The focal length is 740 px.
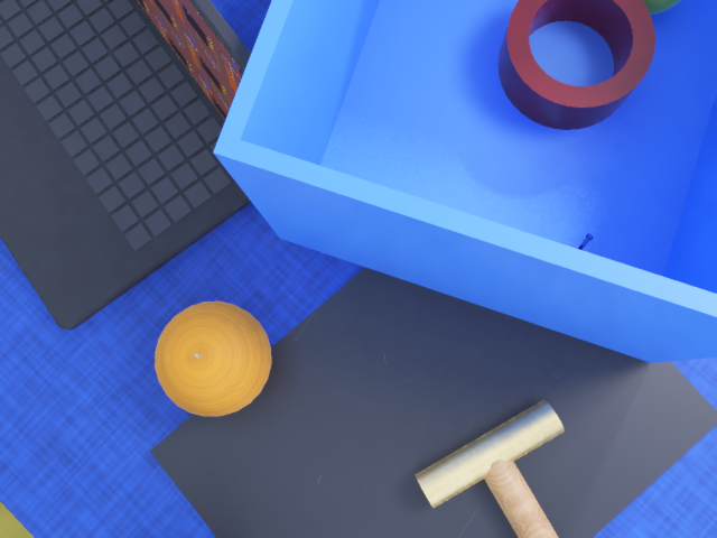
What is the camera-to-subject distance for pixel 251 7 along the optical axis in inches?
24.48

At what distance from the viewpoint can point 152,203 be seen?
1.923ft

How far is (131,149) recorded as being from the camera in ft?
1.95

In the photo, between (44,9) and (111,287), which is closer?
(111,287)

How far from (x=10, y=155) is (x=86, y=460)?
0.25 m

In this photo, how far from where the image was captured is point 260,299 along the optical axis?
58.3 cm

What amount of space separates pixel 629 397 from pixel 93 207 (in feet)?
1.44

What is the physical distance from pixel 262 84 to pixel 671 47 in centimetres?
37.9

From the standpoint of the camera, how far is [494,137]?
1.934 feet

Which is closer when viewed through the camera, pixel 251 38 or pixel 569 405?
pixel 569 405

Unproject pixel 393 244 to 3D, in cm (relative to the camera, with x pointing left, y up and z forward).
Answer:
(-2.1, 1.5, 44.8)

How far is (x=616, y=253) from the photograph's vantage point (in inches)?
22.46

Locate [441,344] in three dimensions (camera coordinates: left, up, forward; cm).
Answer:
(-6.4, -5.8, 56.9)

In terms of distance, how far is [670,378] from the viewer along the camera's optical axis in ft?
1.83

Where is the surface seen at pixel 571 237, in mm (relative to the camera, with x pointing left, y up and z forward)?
(-165, 25, 574)

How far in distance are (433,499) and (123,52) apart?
0.43 meters

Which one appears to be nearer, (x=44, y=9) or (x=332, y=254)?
(x=332, y=254)

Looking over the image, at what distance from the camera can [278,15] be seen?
381 millimetres

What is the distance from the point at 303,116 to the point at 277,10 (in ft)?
0.35

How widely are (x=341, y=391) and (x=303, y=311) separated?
0.07 meters

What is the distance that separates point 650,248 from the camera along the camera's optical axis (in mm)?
570
